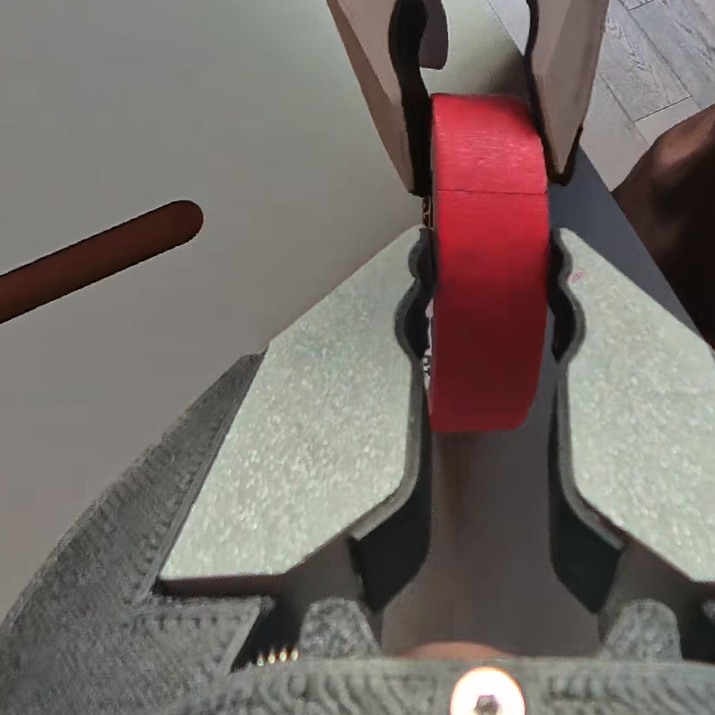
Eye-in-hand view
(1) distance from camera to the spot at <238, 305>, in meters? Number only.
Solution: 0.246
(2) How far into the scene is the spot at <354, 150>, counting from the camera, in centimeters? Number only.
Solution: 25.1
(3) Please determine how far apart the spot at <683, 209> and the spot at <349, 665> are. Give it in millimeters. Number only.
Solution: 253
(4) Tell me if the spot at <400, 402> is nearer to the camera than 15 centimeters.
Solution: yes
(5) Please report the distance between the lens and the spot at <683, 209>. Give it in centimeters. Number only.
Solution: 24.0
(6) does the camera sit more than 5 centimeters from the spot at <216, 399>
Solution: yes
